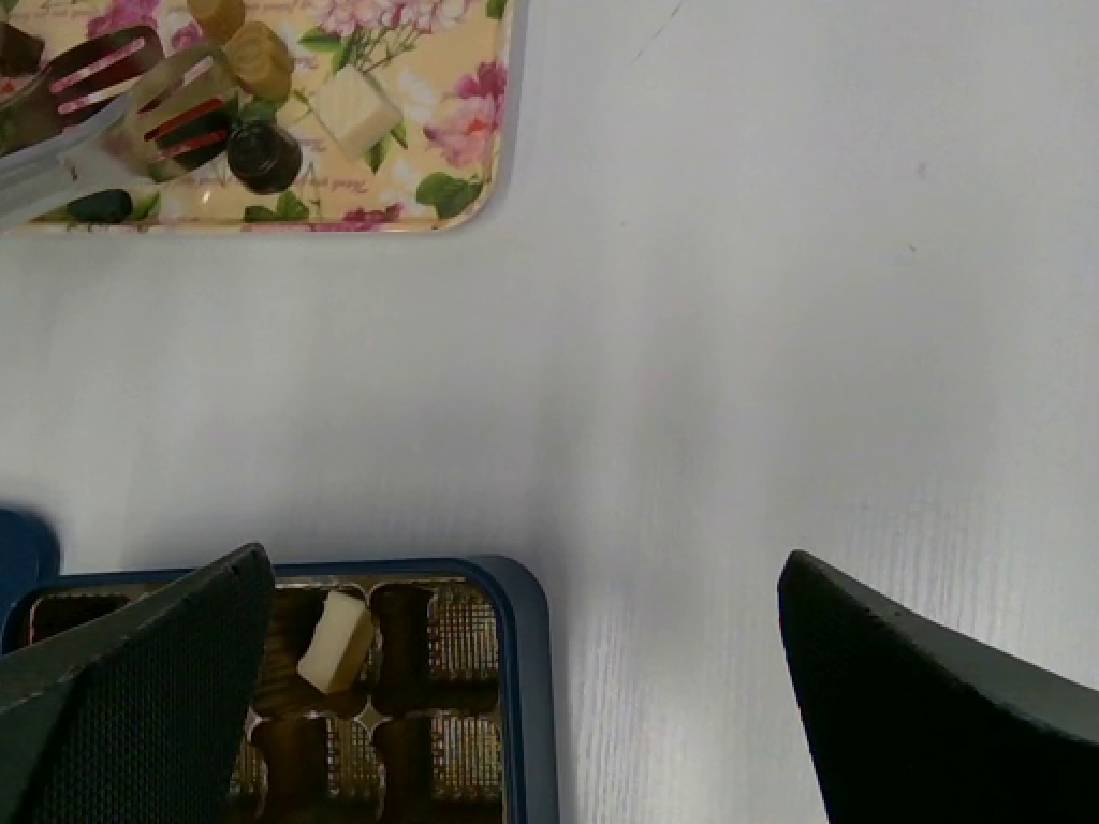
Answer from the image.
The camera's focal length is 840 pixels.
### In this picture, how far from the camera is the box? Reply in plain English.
Relative to the camera, the box sits at a depth of 0.249 metres.

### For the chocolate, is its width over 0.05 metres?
Nope.

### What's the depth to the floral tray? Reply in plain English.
The camera is separated from the floral tray by 0.326 metres.

